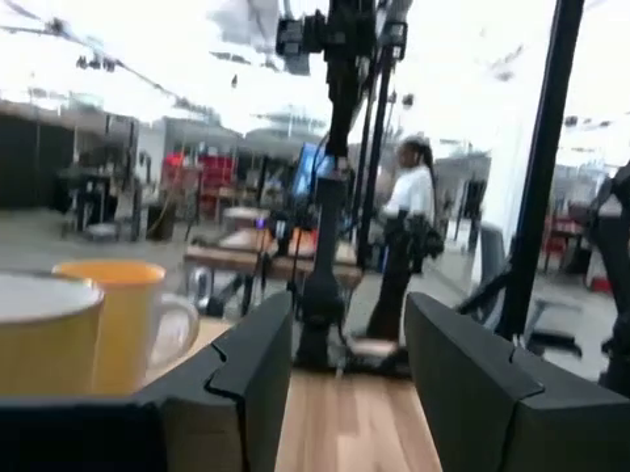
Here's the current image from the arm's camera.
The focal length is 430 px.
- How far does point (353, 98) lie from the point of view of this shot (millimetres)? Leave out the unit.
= 651
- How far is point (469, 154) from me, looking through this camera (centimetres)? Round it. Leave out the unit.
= 470
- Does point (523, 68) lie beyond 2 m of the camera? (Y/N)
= Y.
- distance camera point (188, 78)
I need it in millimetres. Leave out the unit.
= 5440
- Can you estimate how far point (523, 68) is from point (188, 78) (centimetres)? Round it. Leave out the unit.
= 390
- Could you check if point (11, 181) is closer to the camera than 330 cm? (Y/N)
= N.
